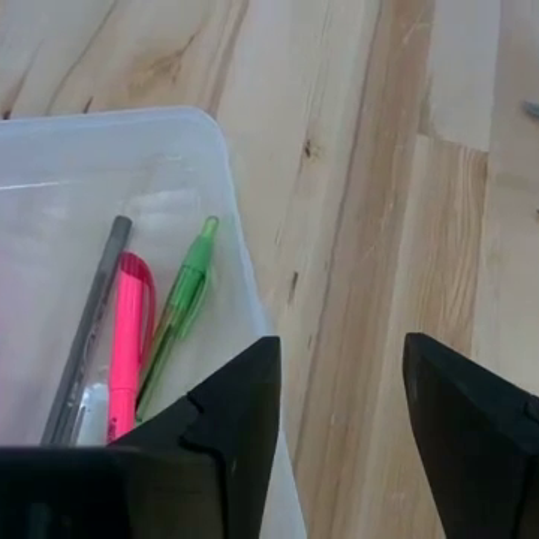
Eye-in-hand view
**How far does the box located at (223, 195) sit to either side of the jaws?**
46 millimeters to the left, roughly.

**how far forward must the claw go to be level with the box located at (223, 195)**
Something like 126 millimeters.

